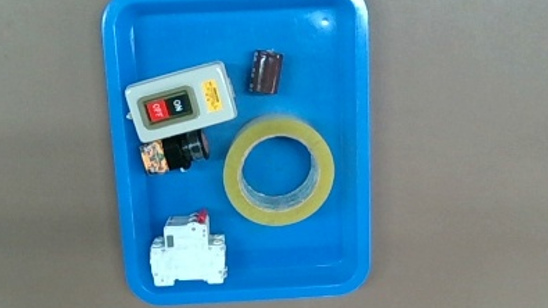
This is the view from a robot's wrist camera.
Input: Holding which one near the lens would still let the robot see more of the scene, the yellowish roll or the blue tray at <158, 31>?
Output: the yellowish roll
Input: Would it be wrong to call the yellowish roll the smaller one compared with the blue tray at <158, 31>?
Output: no
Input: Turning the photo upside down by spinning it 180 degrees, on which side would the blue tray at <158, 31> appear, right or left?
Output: right
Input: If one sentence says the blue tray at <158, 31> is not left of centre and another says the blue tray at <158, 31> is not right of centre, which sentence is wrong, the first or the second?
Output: the first
